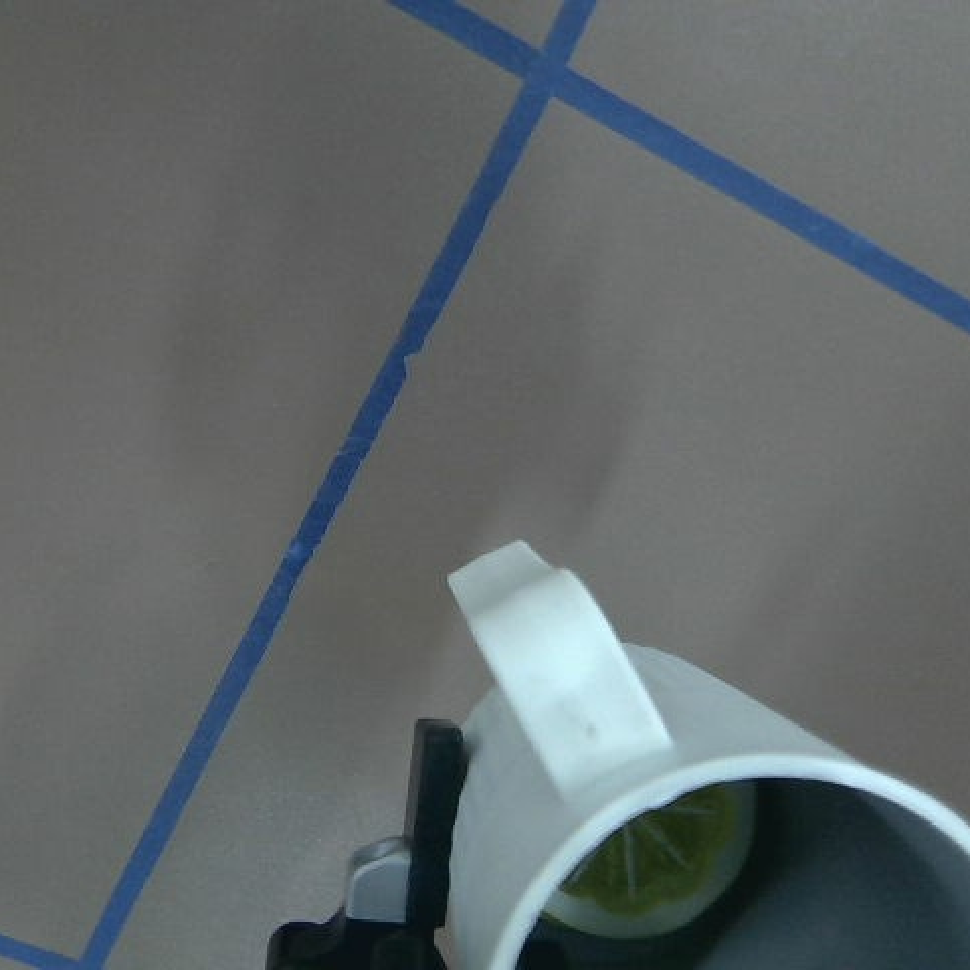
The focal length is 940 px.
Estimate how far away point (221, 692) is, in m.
0.360
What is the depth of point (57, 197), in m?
0.305
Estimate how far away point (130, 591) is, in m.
0.346
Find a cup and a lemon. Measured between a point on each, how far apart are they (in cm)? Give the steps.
Cup: pixel (647, 738), depth ~ 15.4 cm
Lemon: pixel (669, 863), depth ~ 21.4 cm
Offset in the image plane ~ 4.9 cm
Depth offset = 21.4 - 15.4 = 6.0 cm
Total distance = sqrt(offset in the image plane**2 + depth offset**2) = sqrt(4.9**2 + 6.0**2) = 7.7 cm
